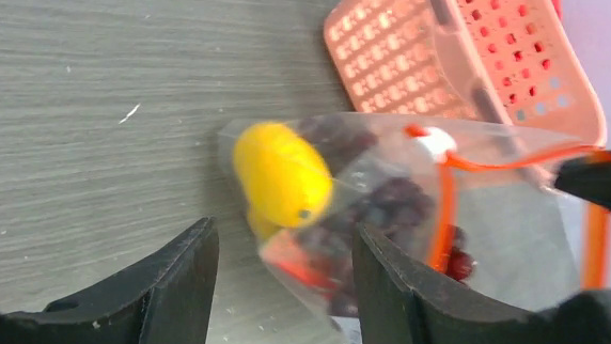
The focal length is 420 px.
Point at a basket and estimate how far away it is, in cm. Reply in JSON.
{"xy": [450, 30], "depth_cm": 34.1}
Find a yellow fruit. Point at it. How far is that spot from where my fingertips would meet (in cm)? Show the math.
Where the fingertips would meet: pixel (283, 229), depth ≈ 14.9 cm
Yellow fruit: pixel (285, 180), depth ≈ 29.1 cm
Forward = object depth - fingertip depth = 29.1 - 14.9 = 14.2 cm
Right of the fingertips ≈ 0.0 cm
Down from the fingertips ≈ -1.8 cm
Total distance = sqrt(forward^2 + right^2 + down^2) = sqrt(14.2^2 + 0.0^2 + (-1.8)^2) = 14.3 cm
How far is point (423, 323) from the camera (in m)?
0.07
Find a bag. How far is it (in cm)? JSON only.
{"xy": [304, 208], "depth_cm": 28.5}
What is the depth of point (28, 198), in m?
0.29
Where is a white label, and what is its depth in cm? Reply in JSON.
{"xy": [349, 326], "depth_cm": 27.0}
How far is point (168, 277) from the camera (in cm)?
9.4
